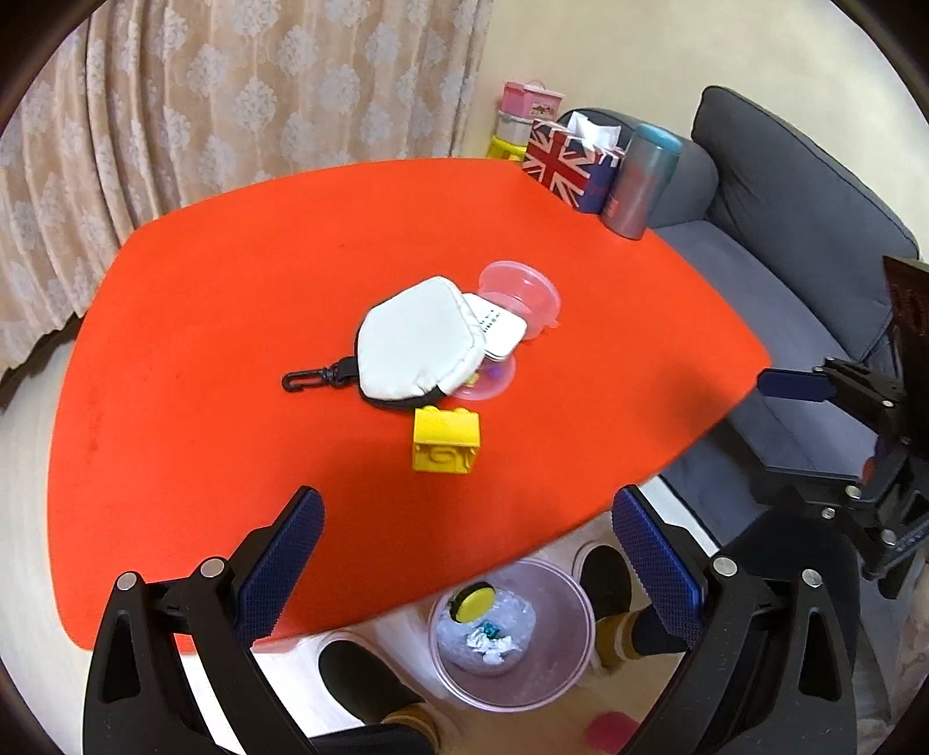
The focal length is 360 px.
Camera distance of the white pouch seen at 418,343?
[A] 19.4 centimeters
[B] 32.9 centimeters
[A]
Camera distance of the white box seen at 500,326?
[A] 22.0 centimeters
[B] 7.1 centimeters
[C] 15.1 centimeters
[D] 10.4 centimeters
[A]
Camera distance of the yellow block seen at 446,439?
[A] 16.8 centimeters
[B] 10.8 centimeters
[A]
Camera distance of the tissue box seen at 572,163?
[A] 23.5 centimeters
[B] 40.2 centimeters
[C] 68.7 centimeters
[B]
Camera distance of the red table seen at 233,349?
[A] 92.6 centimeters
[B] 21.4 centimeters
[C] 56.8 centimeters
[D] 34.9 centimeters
[B]
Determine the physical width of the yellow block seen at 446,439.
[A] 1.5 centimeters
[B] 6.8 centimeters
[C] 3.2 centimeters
[C]
